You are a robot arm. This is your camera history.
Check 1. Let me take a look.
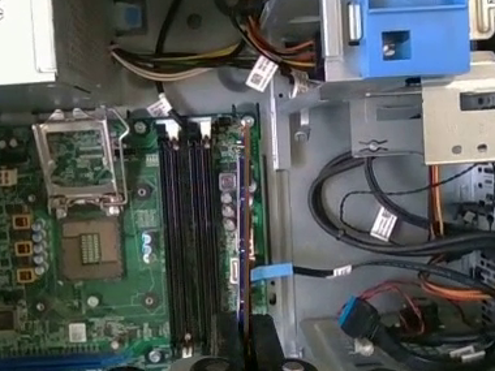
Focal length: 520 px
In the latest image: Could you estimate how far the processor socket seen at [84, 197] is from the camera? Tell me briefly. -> 13.2 inches.
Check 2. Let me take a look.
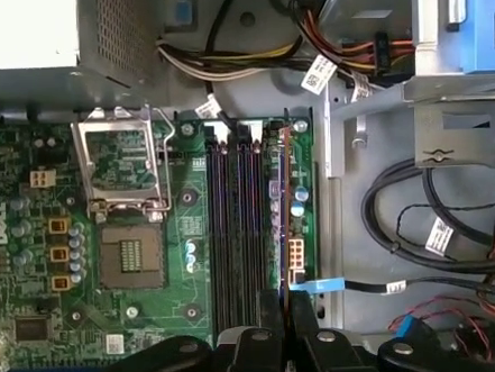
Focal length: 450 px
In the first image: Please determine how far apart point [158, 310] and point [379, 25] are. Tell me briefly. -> Around 9.5 inches.
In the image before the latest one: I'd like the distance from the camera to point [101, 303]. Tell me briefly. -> Point [101, 303] sits about 13.7 inches away.
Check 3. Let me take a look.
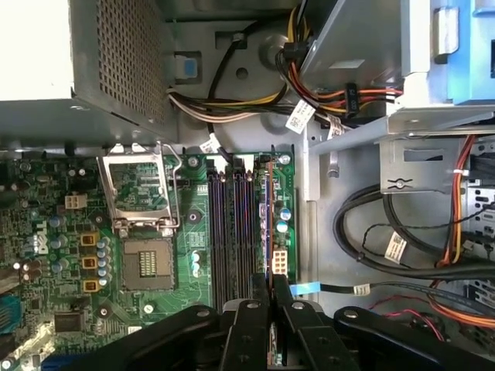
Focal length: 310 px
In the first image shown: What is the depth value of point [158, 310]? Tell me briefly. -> It's roughly 13.8 inches from the lens.
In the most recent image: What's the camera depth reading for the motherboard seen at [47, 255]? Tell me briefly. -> Its depth is about 9.6 inches.
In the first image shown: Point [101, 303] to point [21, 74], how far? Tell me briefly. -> Straight line: 7.8 inches.
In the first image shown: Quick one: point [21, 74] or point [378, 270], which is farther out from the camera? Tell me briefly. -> Point [378, 270] sits farther back.
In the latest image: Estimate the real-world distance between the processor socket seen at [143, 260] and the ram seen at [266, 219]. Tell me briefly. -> approx 4.1 inches
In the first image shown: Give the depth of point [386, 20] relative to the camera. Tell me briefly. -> I'd say 7.6 inches.
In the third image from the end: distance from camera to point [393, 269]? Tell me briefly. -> The camera is 14.5 inches from point [393, 269].
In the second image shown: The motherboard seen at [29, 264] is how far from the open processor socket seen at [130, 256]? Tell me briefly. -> Estimated: 2.6 inches.
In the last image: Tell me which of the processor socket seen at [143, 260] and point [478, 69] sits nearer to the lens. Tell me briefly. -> Point [478, 69] is closer to the camera.
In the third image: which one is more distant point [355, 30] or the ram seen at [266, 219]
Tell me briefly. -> The ram seen at [266, 219] is more distant.
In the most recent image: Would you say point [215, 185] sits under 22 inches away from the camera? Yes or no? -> yes
